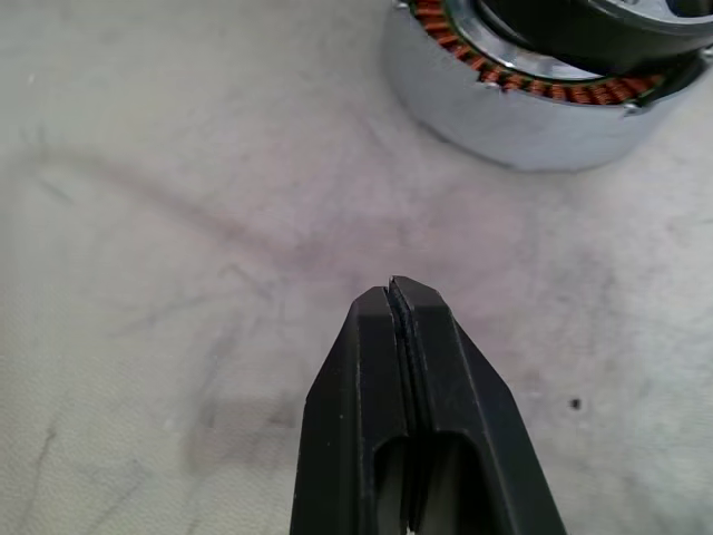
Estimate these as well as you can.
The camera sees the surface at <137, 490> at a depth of 0.109 m.
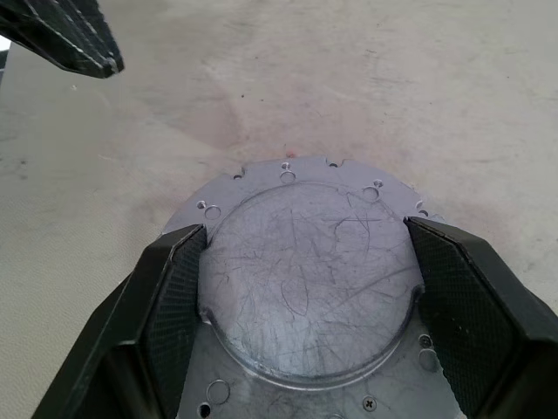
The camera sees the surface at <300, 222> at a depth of 0.101 m.
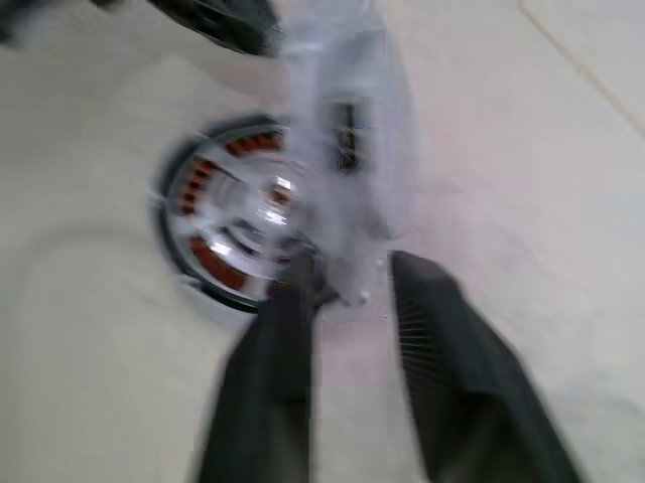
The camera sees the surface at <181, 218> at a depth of 0.151 m.
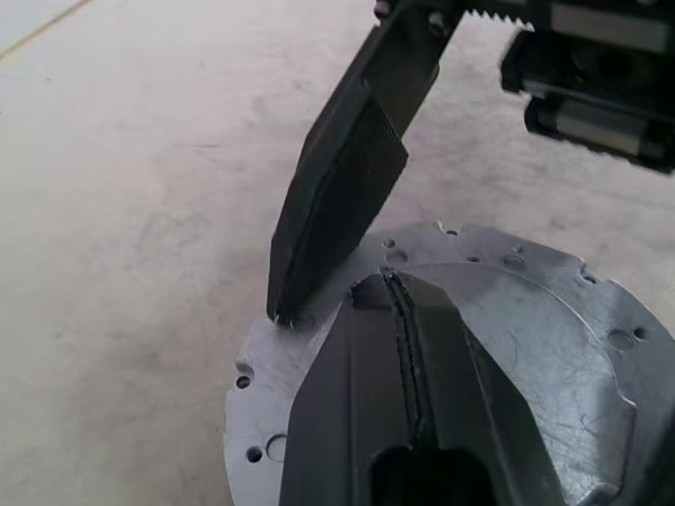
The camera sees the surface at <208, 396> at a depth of 0.125 m.
